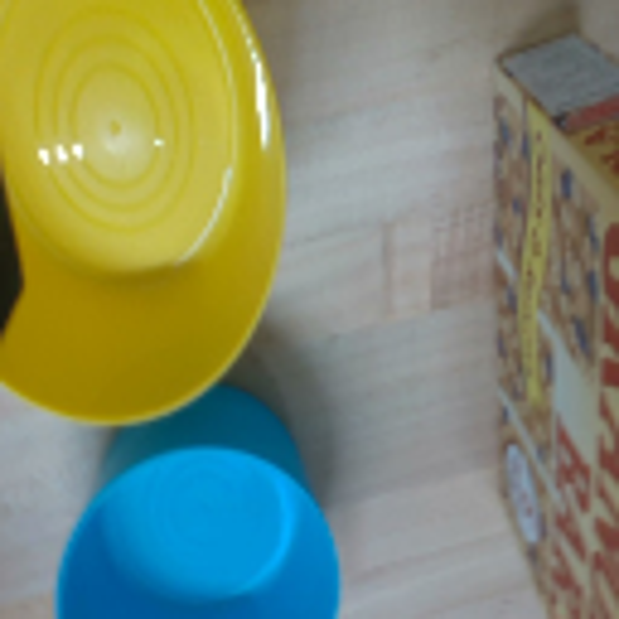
(1) What depth does the camera see the spot at pixel (326, 476) at?
Solution: 0.299 meters
(2) So how far away from us is the spot at pixel (123, 292) in this picture?
Solution: 0.232 meters
(3) Tell me the distance between the spot at pixel (326, 476) and the spot at pixel (321, 292).
Solution: 0.078 meters
(4) Which is nearer to us in this shot, the spot at pixel (510, 592) or the spot at pixel (534, 186)?
Solution: the spot at pixel (534, 186)
(5) Measure the straight-line distance from the spot at pixel (534, 186) to the spot at pixel (123, 292).
Solution: 0.157 meters
(6) Is the spot at pixel (118, 157) nearer to the point the photo was taken from than the spot at pixel (321, 292)? Reply YES or NO.
Solution: YES
